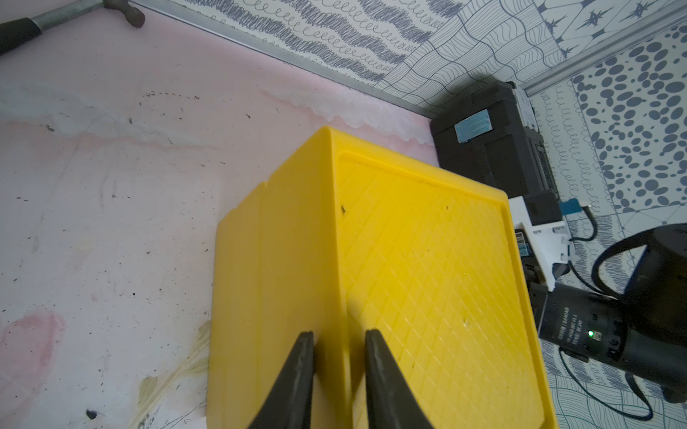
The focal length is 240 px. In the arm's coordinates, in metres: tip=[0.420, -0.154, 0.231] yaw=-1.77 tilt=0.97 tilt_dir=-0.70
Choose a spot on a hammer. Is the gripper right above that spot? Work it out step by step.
Hammer: at (55, 16)
Going straight down, the gripper lands at: (340, 346)
Gap right in the picture: about -0.191 m
Gap up in the picture: about 0.254 m
Picture right, in the arm's axes = (cos(yaw), sin(yaw)) = (cos(-1.77), sin(-1.77)) = (-0.198, -0.980)
Picture up, in the arm's axes = (-sin(yaw), cos(yaw)) = (0.980, -0.198)
Move = gap right * picture right + gap up * picture up = -0.191 * (-0.198, -0.980) + 0.254 * (0.980, -0.198) = (0.287, 0.137) m
Goal = tip + move = (0.420, -0.154) + (0.287, 0.137) = (0.707, -0.017) m
Length of the move = sqrt(0.287^2 + 0.137^2) = 0.318 m
Lined up (within 0.02 m)? 0.318 >= 0.02, so no
